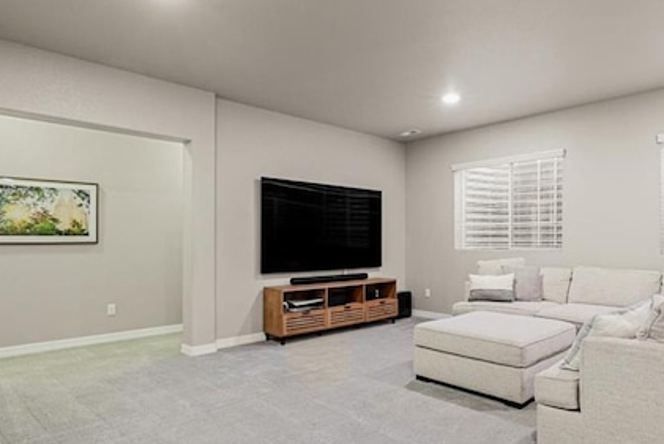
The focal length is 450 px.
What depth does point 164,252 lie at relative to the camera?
603 cm

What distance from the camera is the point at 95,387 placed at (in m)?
3.74

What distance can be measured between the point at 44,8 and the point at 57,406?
105 inches

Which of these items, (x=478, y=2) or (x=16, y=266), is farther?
(x=16, y=266)

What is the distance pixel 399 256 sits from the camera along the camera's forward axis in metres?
6.90

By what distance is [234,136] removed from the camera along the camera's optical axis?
5.30 metres

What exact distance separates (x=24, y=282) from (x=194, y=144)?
228 centimetres

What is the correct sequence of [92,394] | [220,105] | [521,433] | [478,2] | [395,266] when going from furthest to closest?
1. [395,266]
2. [220,105]
3. [92,394]
4. [478,2]
5. [521,433]

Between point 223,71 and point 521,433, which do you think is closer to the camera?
point 521,433

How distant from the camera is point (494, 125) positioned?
19.1 feet

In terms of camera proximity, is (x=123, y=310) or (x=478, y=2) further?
(x=123, y=310)

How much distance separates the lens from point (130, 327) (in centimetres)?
569

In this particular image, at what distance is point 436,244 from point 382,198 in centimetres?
105

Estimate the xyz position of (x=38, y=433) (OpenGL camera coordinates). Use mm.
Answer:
(-1731, -1282, -2878)

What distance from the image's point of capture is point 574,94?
451 centimetres

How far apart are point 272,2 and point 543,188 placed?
3.83 m

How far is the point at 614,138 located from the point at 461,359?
3.20 meters

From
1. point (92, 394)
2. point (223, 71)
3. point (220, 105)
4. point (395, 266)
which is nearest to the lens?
point (92, 394)

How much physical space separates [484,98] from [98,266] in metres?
4.76

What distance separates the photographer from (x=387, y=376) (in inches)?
143

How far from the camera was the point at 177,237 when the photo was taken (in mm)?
6169

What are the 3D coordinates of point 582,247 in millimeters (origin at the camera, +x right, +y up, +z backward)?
(2896, -289, -4798)

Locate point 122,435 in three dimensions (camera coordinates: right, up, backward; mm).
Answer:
(-1228, -1281, -2789)
